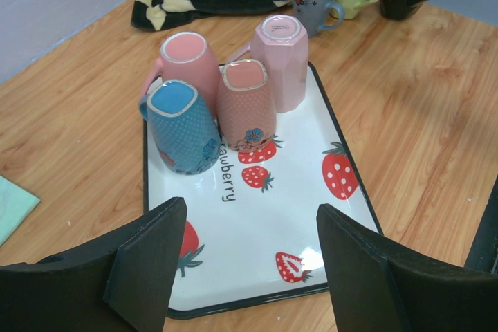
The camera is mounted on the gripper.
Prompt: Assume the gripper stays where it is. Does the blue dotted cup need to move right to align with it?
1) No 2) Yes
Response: 2

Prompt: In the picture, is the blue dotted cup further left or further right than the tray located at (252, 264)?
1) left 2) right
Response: 1

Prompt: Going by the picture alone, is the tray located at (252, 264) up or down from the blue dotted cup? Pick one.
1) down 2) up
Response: 1

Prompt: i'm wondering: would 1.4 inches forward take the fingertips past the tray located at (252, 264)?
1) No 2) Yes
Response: 1

